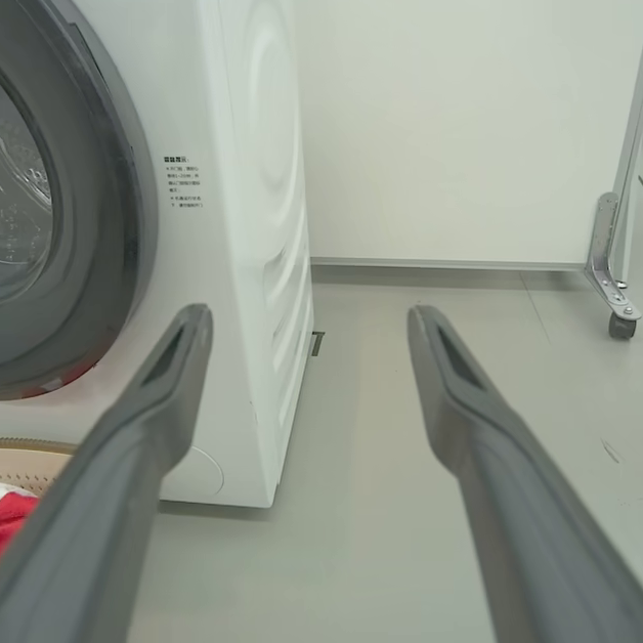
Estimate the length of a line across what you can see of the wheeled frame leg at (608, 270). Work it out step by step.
Actual size: about 24.0 cm
Edge pixels: (597, 209), (621, 338)
Size in pixels = sqrt((621 - 597)^2 + (338 - 209)^2) = 131 px
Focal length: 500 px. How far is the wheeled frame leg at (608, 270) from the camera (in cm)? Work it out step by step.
Depth = focal length * actual size / size in pixels = 500 * 24.0 / 131 = 91.6 cm
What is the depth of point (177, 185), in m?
0.419
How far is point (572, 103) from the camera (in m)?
0.830
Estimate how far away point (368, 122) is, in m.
0.915
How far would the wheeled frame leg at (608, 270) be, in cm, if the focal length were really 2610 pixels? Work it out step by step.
Depth = focal length * actual size / size in pixels = 2610 * 24.0 / 131 = 478.2 cm
